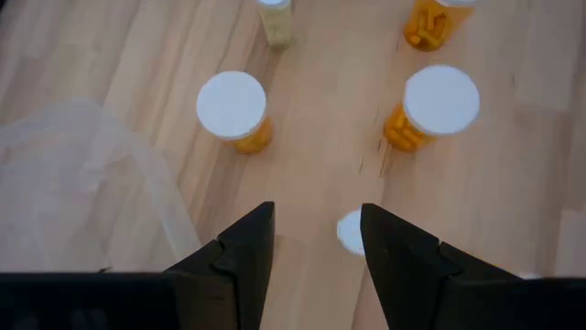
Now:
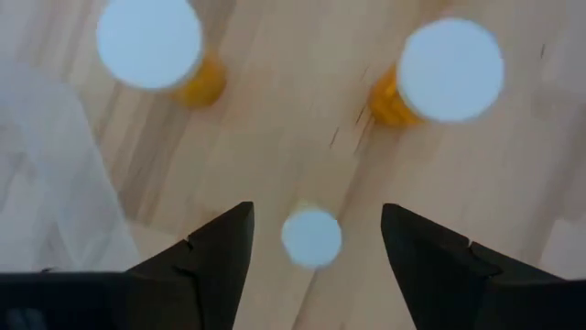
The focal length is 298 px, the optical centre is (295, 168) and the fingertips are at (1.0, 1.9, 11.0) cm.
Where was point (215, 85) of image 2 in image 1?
[268, 134]
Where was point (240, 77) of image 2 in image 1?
[284, 127]
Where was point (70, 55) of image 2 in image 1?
[156, 127]
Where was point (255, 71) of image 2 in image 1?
[295, 121]
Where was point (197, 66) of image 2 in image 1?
[263, 118]
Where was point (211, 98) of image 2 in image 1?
[263, 145]
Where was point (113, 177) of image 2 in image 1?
[191, 214]
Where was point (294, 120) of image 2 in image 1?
[327, 155]
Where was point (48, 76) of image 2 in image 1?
[141, 143]
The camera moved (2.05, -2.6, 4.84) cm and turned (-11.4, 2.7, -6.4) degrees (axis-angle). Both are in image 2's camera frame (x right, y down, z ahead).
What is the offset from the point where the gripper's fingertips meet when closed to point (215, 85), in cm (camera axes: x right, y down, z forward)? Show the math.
In image 1: (268, 134)
Lens distortion: small
With the camera's turn undone = (268, 134) rotated by (11.4, -2.7, 6.4) degrees = (260, 68)
Parallax in x = 260 − 215 = 45 px
Pixels from centre = 260 − 295 = -35 px
Depth = (focal length × move right − pixels from centre × move ahead) / parallax = (298 × 2.05 − (-35) × 4.84) / 45 = (610.9 − (-169.4)) / 45 = 780.3 / 45 = 17.3 cm
Right of the camera = (x − centre x) × depth / focal length = (215 − 295) × 17.3 / 298 = -4.6 cm
Down from the camera = (y − centre y) × depth / focal length = (85 − 168) × 17.3 / 298 = -4.8 cm
From the fingertips = (right, down, depth) − fingertips = (-4.6, -4.8, 17.3) − (1.0, 1.9, 11.0) = (-5.6, -6.7, 6.3) cm
Between the fingers? no
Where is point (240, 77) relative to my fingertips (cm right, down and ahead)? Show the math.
In image 1: (284, 127)
Lens distortion: small
With the camera's turn undone = (284, 127) rotated by (11.4, -2.7, 6.4) degrees = (277, 62)
Parallax in x = 277 − 240 = 37 px
Pixels from centre = 277 − 295 = -18 px
Depth = (focal length × move right − pixels from centre × move ahead) / parallax = (298 × 2.05 − (-18) × 4.84) / 37 = (610.9 − (-87.12)) / 37 = 698.02 / 37 = 18.9 cm
Right of the camera = (x − centre x) × depth / focal length = (240 − 295) × 18.9 / 298 = -3.5 cm
Down from the camera = (y − centre y) × depth / focal length = (77 − 168) × 18.9 / 298 = -5.8 cm
From the fingertips = (right, down, depth) − fingertips = (-3.5, -5.8, 18.9) − (1.0, 1.9, 11.0) = (-4.5, -7.7, 7.9) cm
Between the fingers? no
